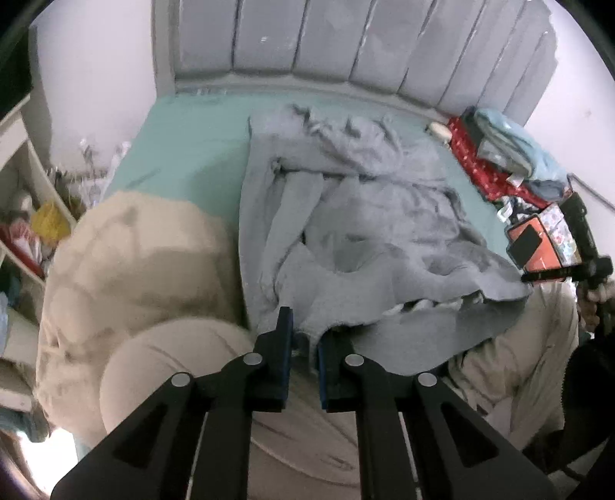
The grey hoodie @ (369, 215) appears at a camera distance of 406 millimetres.
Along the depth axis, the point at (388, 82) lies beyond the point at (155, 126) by 114 millimetres.
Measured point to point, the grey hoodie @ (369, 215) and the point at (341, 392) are 373 millimetres apart.
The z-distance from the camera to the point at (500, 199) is 510 millimetres.
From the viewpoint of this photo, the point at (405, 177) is 494 millimetres away.
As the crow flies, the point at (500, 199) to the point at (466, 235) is 284 millimetres.
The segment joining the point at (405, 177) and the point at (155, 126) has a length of 620 millimetres.
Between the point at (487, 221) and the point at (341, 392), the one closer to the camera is the point at (341, 392).
